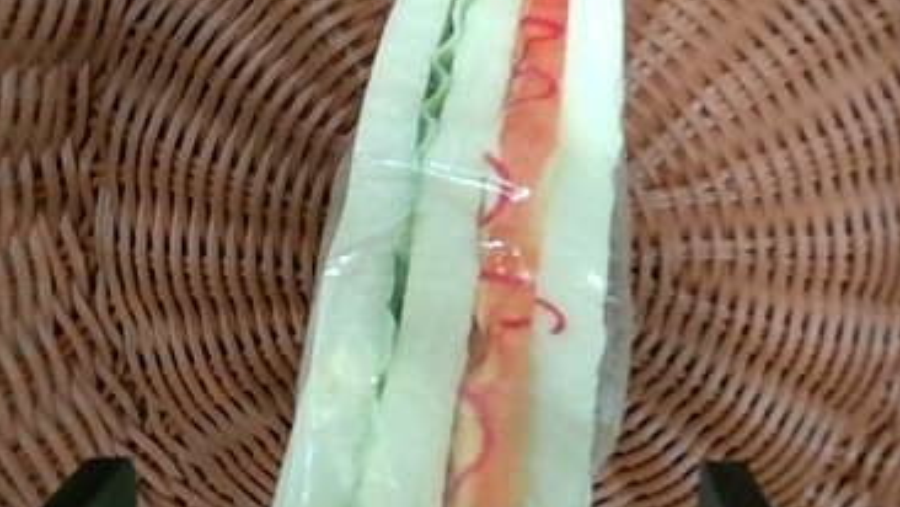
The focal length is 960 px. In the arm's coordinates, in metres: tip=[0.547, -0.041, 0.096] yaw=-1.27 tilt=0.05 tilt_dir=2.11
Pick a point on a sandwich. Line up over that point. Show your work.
Sandwich: pixel (468, 333)
Spot straight below the gripper: (425, 476)
Error right in the picture ~ 0.008 m
Error up in the picture ~ 0.025 m
Picture right, in the arm's axes = (cos(yaw), sin(yaw)) = (cos(-1.27), sin(-1.27)) = (0.296, -0.955)
Picture up, in the arm's axes = (-sin(yaw), cos(yaw)) = (0.955, 0.296)
Move = error right * picture right + error up * picture up = 0.008 * (0.296, -0.955) + 0.025 * (0.955, 0.296) = (0.026, 0.000) m
Goal = tip + move = (0.547, -0.041) + (0.026, 0.000) = (0.573, -0.041) m
Length of the move = sqrt(0.026**2 + 0.000**2) = 0.026 m
Lined up to begin with (within 0.02 m)? 0.026 >= 0.02, so no
